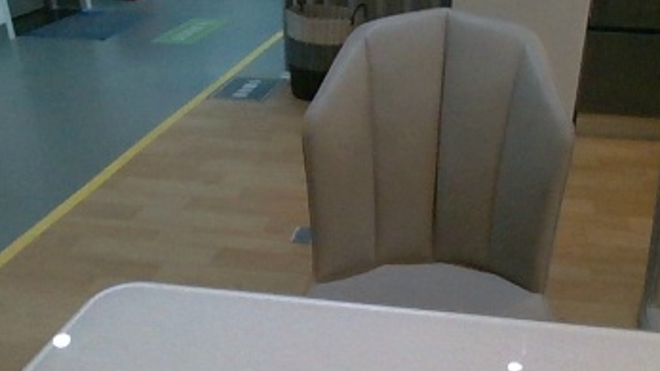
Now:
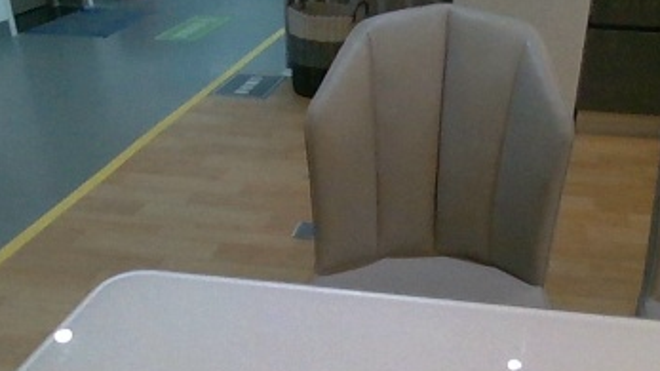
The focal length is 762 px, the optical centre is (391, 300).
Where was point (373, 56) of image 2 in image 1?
[371, 61]
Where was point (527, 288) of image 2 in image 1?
[527, 295]
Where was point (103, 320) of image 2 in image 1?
[98, 333]
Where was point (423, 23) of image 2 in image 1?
[421, 27]
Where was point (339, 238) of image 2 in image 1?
[337, 245]
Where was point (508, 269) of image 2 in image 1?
[508, 276]
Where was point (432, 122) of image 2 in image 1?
[431, 128]
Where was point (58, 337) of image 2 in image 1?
[49, 351]
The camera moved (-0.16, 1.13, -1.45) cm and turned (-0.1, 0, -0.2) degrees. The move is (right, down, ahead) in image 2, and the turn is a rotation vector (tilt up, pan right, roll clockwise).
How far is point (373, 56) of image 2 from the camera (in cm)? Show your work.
Same point in image 1: (371, 61)
Lens distortion: small
Corrected for the turn = (371, 61) rotated by (0.1, 0, 0.2) degrees = (372, 59)
Shift in y = 59 - 56 = 3 px, too small to triangulate
Depth ~ 125.0 cm
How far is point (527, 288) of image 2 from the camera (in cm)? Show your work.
Same point in image 1: (527, 295)
Lens distortion: small
Corrected for the turn = (527, 295) rotated by (0.1, 0, 0.2) degrees = (527, 294)
Shift in y = 294 - 288 = 6 px, too small to triangulate
Depth ~ 139.4 cm
